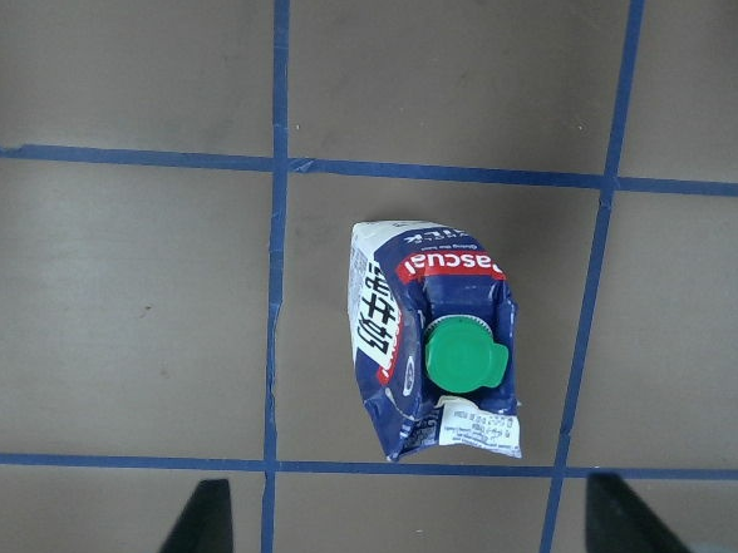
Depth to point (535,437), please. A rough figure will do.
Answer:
19 in
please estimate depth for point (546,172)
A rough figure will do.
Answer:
17 in
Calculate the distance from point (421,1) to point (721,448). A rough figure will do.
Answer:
17 in
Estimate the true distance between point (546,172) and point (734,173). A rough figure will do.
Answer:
6 in
